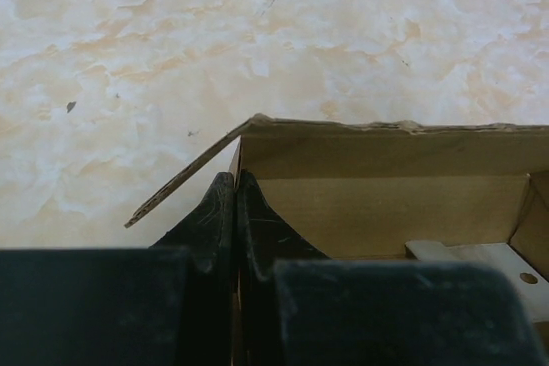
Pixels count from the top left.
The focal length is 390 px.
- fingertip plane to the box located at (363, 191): 34 mm.
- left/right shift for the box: Right: 71 mm.
